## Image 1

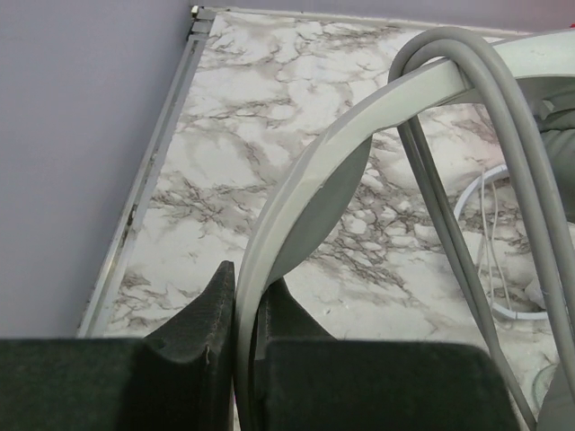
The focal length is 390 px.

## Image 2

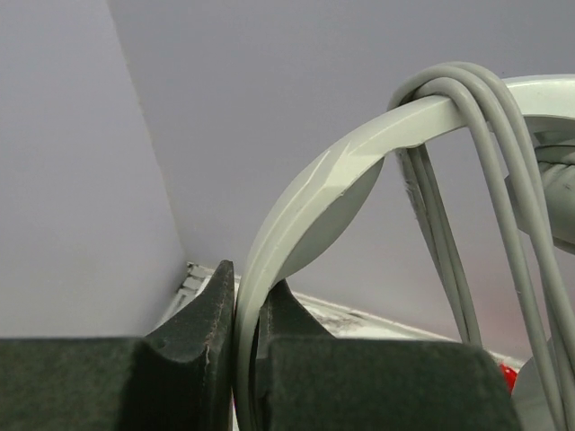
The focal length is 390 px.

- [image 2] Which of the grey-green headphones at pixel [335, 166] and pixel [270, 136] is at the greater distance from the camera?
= pixel [270, 136]
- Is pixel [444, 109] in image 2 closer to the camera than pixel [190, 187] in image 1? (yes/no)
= Yes
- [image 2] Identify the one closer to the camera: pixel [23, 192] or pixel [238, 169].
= pixel [23, 192]
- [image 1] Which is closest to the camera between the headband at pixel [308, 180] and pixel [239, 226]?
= headband at pixel [308, 180]
